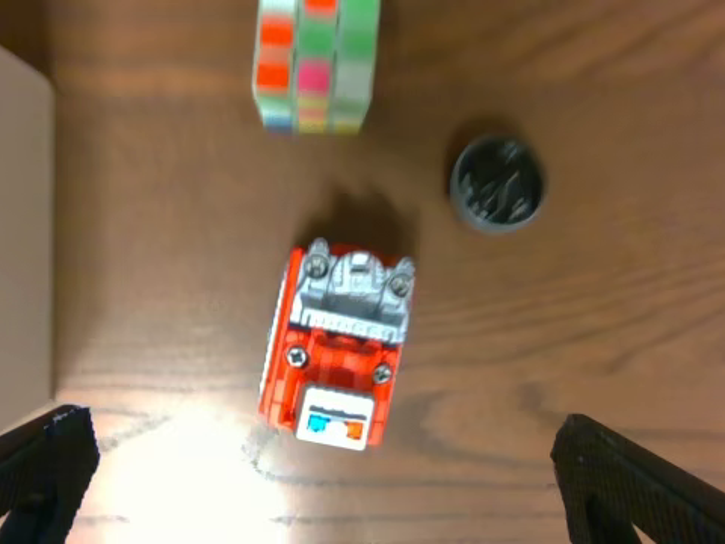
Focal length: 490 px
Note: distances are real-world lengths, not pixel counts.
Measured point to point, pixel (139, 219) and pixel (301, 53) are 130 mm apart.
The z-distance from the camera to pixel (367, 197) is 284 mm.
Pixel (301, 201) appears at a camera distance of 280 mm.
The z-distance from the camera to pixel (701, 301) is 311 mm.
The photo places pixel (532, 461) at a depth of 302 mm.
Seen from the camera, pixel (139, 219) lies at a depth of 269 mm.
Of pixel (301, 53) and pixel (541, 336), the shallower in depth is pixel (301, 53).
